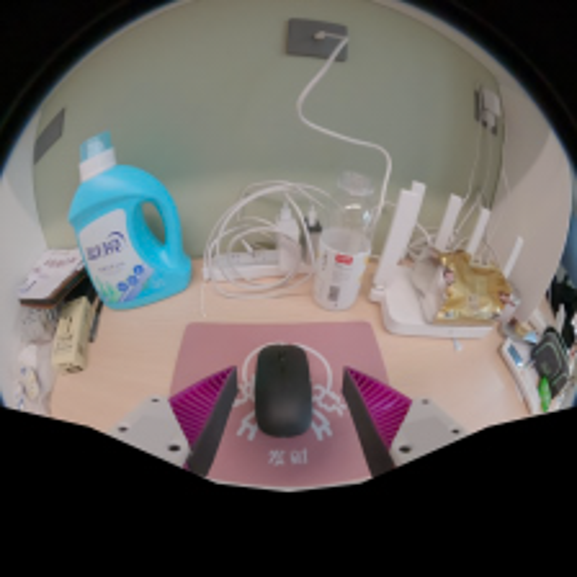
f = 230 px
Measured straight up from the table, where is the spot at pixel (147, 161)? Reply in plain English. Its height is 201 mm.
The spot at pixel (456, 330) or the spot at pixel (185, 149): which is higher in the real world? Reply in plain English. The spot at pixel (185, 149) is higher.
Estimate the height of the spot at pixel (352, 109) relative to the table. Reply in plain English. It's 272 mm up.
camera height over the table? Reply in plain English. The camera is at 243 mm.
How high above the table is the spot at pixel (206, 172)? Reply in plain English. Its height is 162 mm.
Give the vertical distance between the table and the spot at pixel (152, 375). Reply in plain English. It's 0 mm up.
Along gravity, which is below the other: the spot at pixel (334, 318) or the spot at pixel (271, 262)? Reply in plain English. The spot at pixel (334, 318) is lower.
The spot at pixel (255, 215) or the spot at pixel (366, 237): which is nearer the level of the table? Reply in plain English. It's the spot at pixel (255, 215).
